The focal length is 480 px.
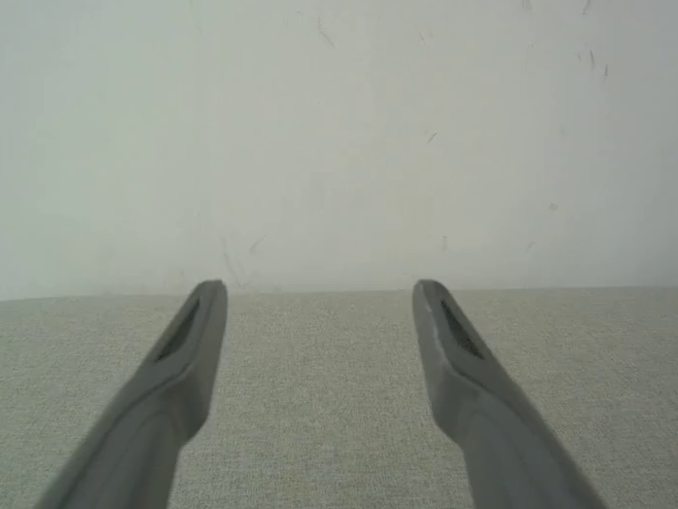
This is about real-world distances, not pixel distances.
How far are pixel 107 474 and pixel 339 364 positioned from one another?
28.0cm

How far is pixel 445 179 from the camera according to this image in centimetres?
55.0

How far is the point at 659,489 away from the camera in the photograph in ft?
0.782

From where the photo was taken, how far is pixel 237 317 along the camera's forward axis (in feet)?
1.337

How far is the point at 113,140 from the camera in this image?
0.520 meters

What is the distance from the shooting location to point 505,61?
0.495 m

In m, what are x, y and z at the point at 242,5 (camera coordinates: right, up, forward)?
(-0.094, 0.244, 0.467)

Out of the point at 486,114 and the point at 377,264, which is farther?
the point at 377,264

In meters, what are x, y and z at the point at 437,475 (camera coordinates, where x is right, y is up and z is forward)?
(0.052, -0.116, 0.248)

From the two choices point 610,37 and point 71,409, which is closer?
point 71,409

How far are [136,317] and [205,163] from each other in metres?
0.200

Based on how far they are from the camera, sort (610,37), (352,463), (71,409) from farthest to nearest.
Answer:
1. (610,37)
2. (71,409)
3. (352,463)

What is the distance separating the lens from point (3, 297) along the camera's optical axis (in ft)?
1.970

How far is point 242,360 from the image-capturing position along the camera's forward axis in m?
0.345

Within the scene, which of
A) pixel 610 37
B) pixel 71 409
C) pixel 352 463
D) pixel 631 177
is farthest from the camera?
pixel 631 177

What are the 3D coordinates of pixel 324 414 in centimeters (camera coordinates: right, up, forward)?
(-0.9, -9.8, 29.2)

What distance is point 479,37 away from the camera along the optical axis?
48.5 centimetres

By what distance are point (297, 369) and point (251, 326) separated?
0.076 meters

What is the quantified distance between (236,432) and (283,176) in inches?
12.94

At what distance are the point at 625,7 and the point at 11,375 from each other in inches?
25.18

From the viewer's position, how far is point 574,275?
1.996ft

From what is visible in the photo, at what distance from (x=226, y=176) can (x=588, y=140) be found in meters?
0.409
